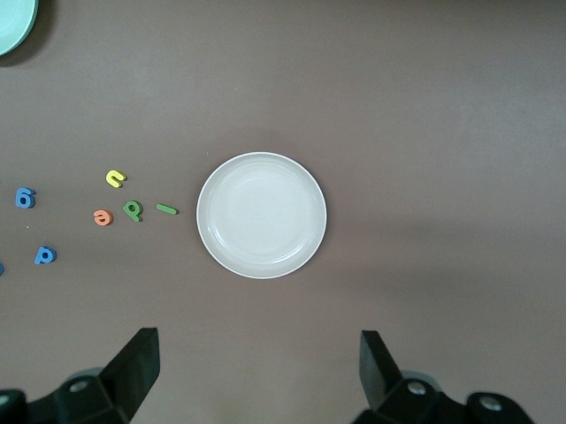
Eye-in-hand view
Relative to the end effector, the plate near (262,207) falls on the left.
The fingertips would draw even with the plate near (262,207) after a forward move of 0.383 m.
